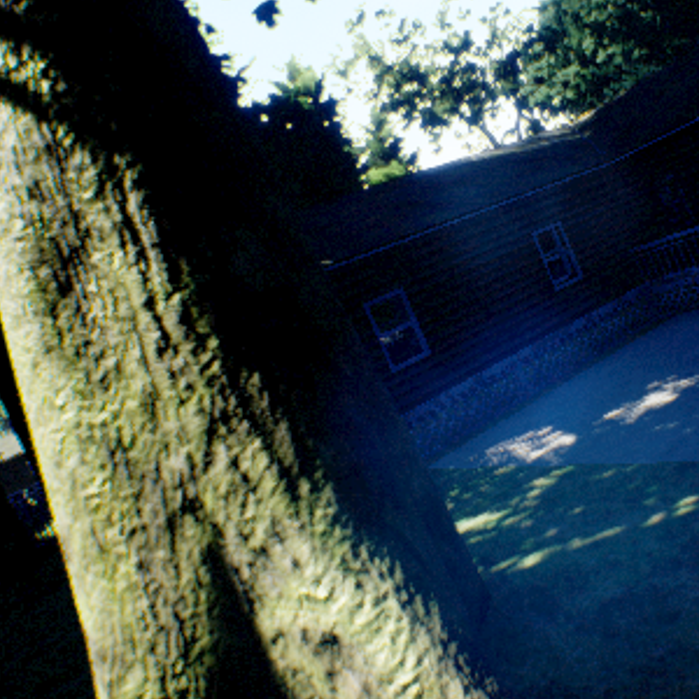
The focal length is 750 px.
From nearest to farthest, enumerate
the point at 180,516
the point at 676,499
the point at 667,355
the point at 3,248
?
the point at 180,516, the point at 3,248, the point at 676,499, the point at 667,355

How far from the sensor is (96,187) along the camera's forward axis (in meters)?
6.17

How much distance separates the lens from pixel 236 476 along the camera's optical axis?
5805 millimetres

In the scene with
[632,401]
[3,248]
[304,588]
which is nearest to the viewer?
[304,588]

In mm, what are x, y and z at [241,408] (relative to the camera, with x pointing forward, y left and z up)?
(5799, 735, -415)

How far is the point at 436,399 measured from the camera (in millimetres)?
16185

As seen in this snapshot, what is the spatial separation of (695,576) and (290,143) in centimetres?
5907

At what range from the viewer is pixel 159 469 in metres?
6.13

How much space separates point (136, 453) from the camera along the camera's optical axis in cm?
622

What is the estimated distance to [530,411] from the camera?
15.8 m

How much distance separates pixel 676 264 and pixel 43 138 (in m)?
15.9

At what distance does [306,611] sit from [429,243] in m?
12.2

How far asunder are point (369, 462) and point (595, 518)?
4050 mm

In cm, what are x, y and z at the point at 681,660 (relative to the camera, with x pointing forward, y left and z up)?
(535, -247, -232)

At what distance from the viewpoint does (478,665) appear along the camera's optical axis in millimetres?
4846

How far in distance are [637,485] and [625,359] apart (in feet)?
26.0

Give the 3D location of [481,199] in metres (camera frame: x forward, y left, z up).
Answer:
(16.65, -3.04, 3.45)

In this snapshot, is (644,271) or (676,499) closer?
(676,499)

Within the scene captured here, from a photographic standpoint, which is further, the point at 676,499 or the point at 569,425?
the point at 569,425

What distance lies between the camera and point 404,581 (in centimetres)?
523

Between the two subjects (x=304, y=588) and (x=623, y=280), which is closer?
(x=304, y=588)

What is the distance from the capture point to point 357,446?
5868 mm

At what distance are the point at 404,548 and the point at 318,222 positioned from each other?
14.1 meters
